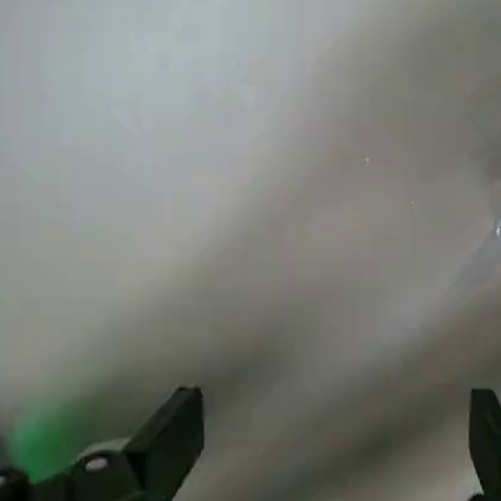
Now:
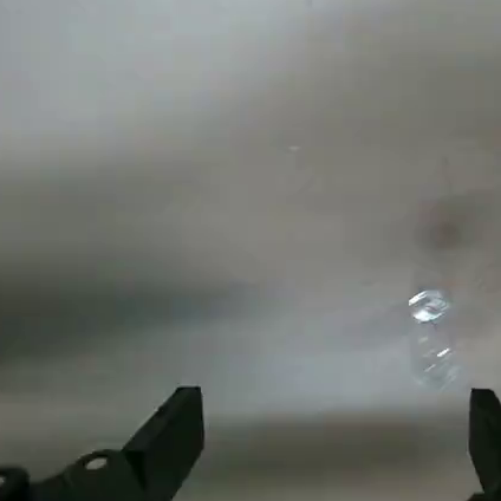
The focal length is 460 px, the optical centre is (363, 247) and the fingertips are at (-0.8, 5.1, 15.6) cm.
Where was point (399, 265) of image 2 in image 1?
[474, 208]
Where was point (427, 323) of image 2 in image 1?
out of view
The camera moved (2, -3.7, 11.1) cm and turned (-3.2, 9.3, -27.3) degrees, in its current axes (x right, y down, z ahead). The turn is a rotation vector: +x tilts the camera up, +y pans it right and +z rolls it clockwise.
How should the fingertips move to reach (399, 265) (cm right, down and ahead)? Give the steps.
Match in image 1: (474, 208)
Lens distortion: small
Corrected for the turn = (474, 208) rotated by (3.2, -9.3, 27.3) degrees = (411, 221)
Parallax in y = 221 - 265 = -44 px
Pixels from centre = 221 - 247 = -26 px
Depth = (focal length * move down - pixels from centre * move ahead) / parallax = (460 * (-3.7) - (-26) * 11.1) / (-44) = (-1702 - (-288.6)) / (-44) = -1413.4 / (-44) = 32.1 cm
Right of the camera = (x - centre x) * depth / focal length = (399 - 363) * 32.1 / 460 = 2.5 cm
Down from the camera = (y - centre y) * depth / focal length = (265 - 247) * 32.1 / 460 = 1.3 cm
From the fingertips = (right, down, depth) - fingertips = (2.5, 1.3, 32.1) - (-0.8, 5.1, 15.6) = (3.3, -3.8, 16.5) cm
Between the fingers? no
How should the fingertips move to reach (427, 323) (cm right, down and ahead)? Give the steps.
Match in image 1: out of view, so can't triangulate
Estimated depth: about 34.9 cm
Right of the camera = (x - centre x) * depth / focal length = (427 - 363) * 34.9 / 460 = 4.9 cm
Down from the camera = (y - centre y) * depth / focal length = (323 - 247) * 34.9 / 460 = 5.8 cm
From the fingertips = (right, down, depth) - fingertips = (4.9, 5.8, 34.9) - (-0.8, 5.1, 15.6) = (5.7, 0.7, 19.3) cm
Between the fingers? no
